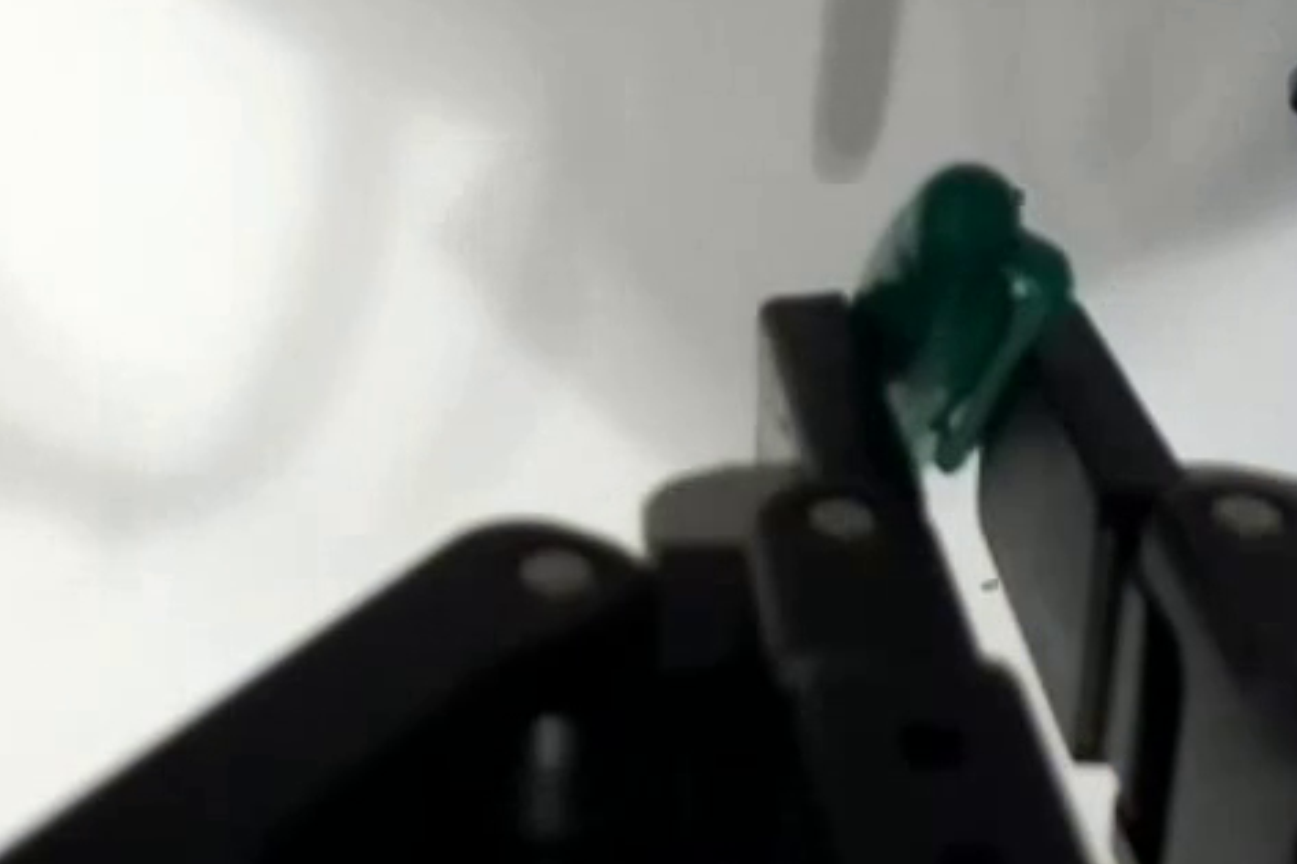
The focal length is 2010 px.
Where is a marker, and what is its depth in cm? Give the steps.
Location: (963, 303)
Edges: (871, 259), (1030, 363)
Size in pixels = √((1030 - 871)² + (363 - 259)²) = 190 px
Real size ≈ 1.5 cm
Depth = focal length · real size / size in pixels = 2010 · 1.5 / 190 = 15.9 cm
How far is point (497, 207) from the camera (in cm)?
31.5
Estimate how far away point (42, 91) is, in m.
0.300
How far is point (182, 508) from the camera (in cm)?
32.7
